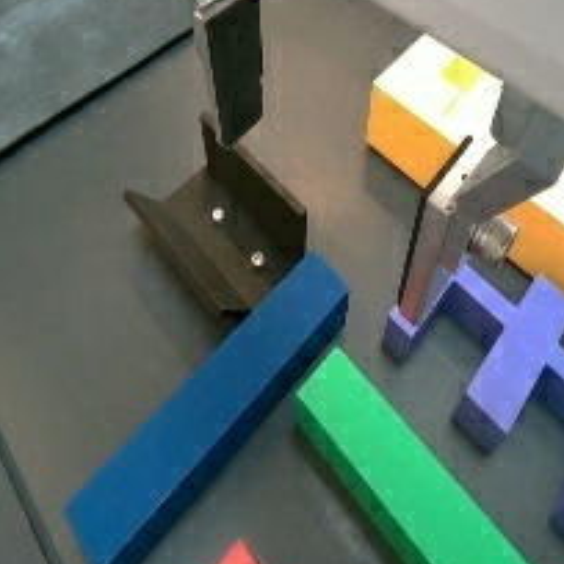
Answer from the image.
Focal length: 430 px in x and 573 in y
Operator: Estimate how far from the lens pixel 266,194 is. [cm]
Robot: 33.8 cm
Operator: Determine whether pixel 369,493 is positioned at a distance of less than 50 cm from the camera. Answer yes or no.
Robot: yes
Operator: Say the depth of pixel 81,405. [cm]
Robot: 30.7 cm
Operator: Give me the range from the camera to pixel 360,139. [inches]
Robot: 16.5 in
